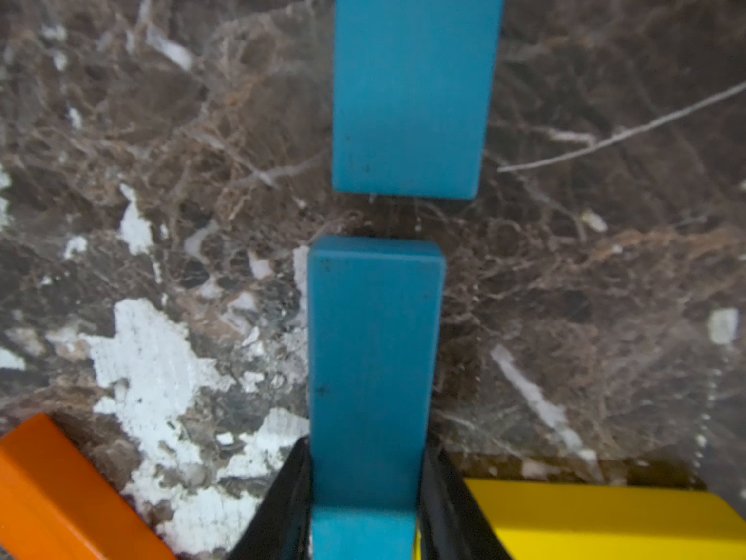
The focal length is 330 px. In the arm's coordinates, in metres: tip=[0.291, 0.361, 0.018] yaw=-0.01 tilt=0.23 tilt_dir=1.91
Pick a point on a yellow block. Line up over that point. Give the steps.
Yellow block: pixel (561, 522)
Going straight down, the gripper lands at: (367, 455)
Offset right in the image ≈ 0.053 m
Offset up in the image ≈ -0.011 m
Image right, in the arm's axes = (cos(yaw), sin(yaw)) = (cos(-0.01), sin(-0.01)) = (1.000, -0.010)
Image up, in the arm's axes = (-sin(yaw), cos(yaw)) = (0.010, 1.000)
Move = offset right × image right + offset up × image up = 0.053 × (1.000, -0.010) + (-0.011) × (0.010, 1.000) = (0.053, -0.012) m
Target = tip + move = (0.291, 0.361) + (0.053, -0.012) = (0.344, 0.349) m
Distance to move = √(0.053² + (-0.012)²) = 0.054 m
Lined up already (within 0.02 m)? 0.054 ≥ 0.02, so no
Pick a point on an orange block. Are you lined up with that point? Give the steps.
Orange block: pixel (32, 491)
Going straight down, the gripper lands at: (367, 455)
Offset right in the image ≈ -0.098 m
Offset up in the image ≈ -0.011 m
Image right, in the arm's axes = (cos(yaw), sin(yaw)) = (cos(-0.01), sin(-0.01)) = (1.000, -0.010)
Image up, in the arm's axes = (-sin(yaw), cos(yaw)) = (0.010, 1.000)
Move = offset right × image right + offset up × image up = -0.098 × (1.000, -0.010) + (-0.011) × (0.010, 1.000) = (-0.098, -0.010) m
Target = tip + move = (0.291, 0.361) + (-0.098, -0.010) = (0.193, 0.351) m
Distance to move = √((-0.098)² + (-0.010)²) = 0.099 m
Lined up (within 0.02 m)? 0.099 ≥ 0.02, so no
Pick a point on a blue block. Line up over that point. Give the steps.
Blue block: pixel (415, 24)
Going straight down, the gripper lands at: (367, 455)
Offset right in the image ≈ 0.009 m
Offset up in the image ≈ 0.097 m
Image right, in the arm's axes = (cos(yaw), sin(yaw)) = (cos(-0.01), sin(-0.01)) = (1.000, -0.010)
Image up, in the arm's axes = (-sin(yaw), cos(yaw)) = (0.010, 1.000)
Move = offset right × image right + offset up × image up = 0.009 × (1.000, -0.010) + 0.097 × (0.010, 1.000) = (0.010, 0.097) m
Target = tip + move = (0.291, 0.361) + (0.010, 0.097) = (0.301, 0.458) m
Distance to move = √(0.010² + 0.097²) = 0.098 m
Lined up already (within 0.02 m)? 0.098 ≥ 0.02, so no
